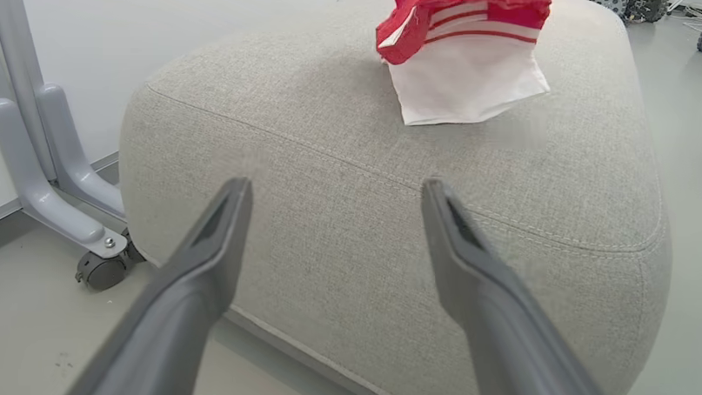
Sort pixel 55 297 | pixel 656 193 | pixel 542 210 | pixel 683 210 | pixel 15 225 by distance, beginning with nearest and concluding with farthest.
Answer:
pixel 542 210, pixel 656 193, pixel 55 297, pixel 15 225, pixel 683 210

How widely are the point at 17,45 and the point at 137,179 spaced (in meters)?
0.308

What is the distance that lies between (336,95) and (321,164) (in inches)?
3.18

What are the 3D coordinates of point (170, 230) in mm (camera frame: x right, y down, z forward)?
(-197, 36, 461)

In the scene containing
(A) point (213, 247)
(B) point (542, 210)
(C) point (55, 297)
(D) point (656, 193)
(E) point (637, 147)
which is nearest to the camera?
(A) point (213, 247)

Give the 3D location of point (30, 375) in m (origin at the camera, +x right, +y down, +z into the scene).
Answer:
(-0.386, 0.216, 0.493)

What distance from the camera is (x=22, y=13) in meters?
0.528

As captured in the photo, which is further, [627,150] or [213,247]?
[627,150]

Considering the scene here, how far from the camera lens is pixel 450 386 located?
37.6 centimetres

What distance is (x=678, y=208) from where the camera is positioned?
0.994 metres

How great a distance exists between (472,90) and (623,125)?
0.593 ft

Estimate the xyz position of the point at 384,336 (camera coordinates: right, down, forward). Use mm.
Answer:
(29, 120, 382)

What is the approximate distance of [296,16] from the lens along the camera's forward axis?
0.593 m

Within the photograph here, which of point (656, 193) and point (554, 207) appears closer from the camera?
point (554, 207)

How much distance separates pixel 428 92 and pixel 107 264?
1.665ft

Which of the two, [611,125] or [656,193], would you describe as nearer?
[656,193]

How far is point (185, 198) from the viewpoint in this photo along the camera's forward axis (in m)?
0.424

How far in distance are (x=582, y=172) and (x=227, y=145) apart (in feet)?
0.998

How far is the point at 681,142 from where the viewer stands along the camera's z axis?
1308 mm

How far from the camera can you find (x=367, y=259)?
354mm

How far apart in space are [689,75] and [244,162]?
7.404 feet

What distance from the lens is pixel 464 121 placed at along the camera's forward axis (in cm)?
37.6

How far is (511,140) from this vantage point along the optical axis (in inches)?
14.42
